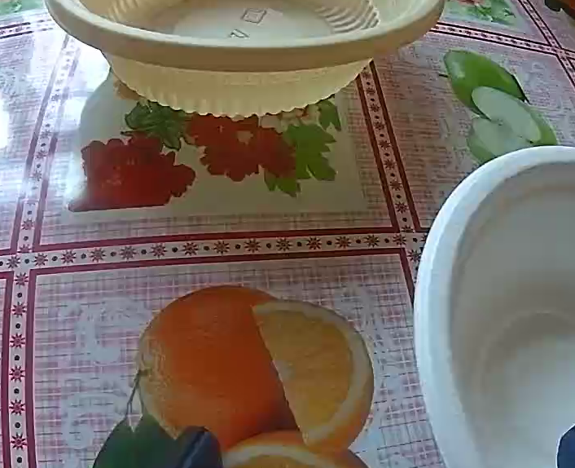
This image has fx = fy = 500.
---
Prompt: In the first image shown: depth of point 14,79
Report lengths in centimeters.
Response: 18.1 cm

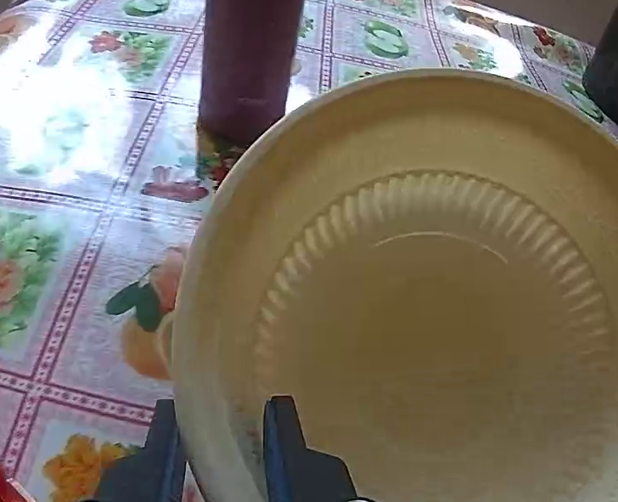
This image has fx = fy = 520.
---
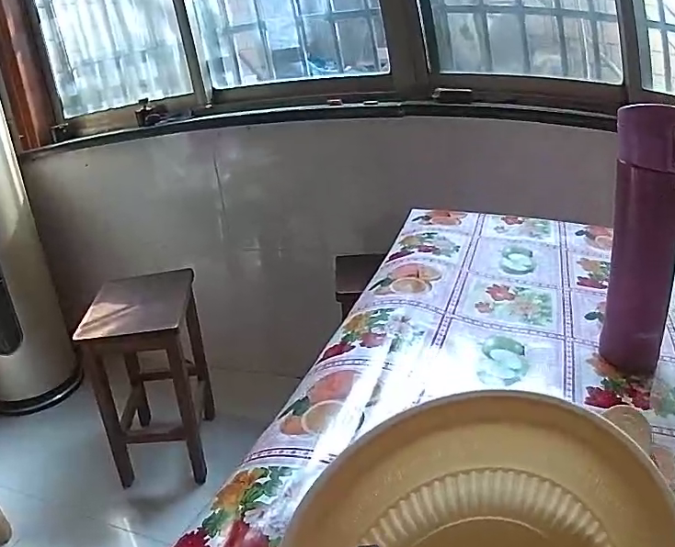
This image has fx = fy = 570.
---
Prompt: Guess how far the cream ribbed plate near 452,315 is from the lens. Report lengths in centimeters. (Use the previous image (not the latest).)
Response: 15.9 cm

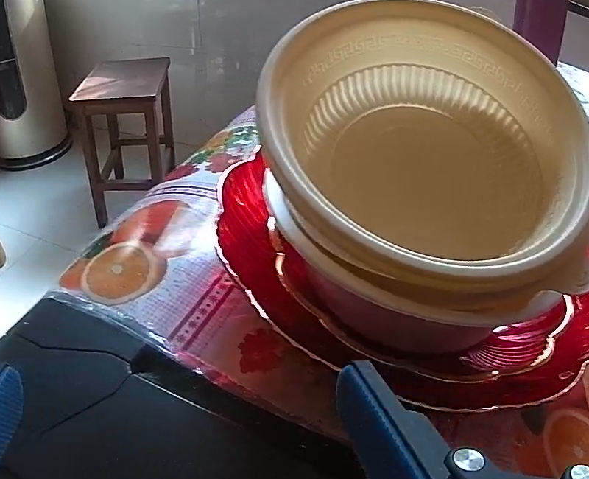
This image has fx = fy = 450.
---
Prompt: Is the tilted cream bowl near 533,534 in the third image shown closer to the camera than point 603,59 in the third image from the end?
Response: yes

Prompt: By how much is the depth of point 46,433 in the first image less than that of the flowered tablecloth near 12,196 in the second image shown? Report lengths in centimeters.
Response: 17.4 cm

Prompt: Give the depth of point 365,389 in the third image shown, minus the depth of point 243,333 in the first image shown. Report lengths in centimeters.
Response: 29.3 cm

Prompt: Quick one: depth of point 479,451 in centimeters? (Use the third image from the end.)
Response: 14.5 cm

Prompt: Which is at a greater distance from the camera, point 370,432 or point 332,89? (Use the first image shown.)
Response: point 332,89

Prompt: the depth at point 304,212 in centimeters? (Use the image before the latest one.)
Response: 164.4 cm

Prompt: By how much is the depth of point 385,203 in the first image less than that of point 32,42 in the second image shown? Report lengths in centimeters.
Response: 23.3 cm

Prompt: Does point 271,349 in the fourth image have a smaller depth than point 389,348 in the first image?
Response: no

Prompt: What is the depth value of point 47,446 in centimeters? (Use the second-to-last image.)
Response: 154.0 cm

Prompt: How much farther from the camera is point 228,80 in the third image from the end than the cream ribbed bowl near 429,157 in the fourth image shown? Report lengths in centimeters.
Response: 11.9 cm

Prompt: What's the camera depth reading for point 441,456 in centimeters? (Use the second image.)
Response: 14.5 cm

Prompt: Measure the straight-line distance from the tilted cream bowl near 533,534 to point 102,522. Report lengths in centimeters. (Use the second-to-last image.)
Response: 135.1 cm

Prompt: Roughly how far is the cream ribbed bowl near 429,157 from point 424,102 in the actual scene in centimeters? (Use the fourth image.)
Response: 3.2 cm

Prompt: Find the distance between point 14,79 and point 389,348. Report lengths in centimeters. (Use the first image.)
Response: 18.0 cm

